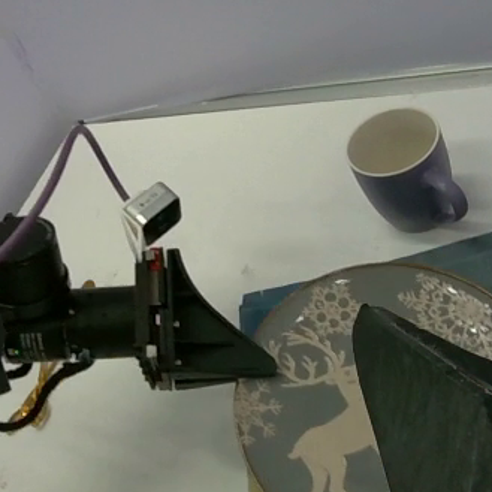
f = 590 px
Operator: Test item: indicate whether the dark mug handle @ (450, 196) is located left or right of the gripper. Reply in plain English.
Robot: To line up with the dark mug handle @ (450, 196), the gripper must shift right.
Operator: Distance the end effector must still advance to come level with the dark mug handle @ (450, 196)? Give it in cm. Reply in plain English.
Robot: Along the gripper's pointing direction, the dark mug handle @ (450, 196) lies ahead of the fingertips by 24.9 cm.
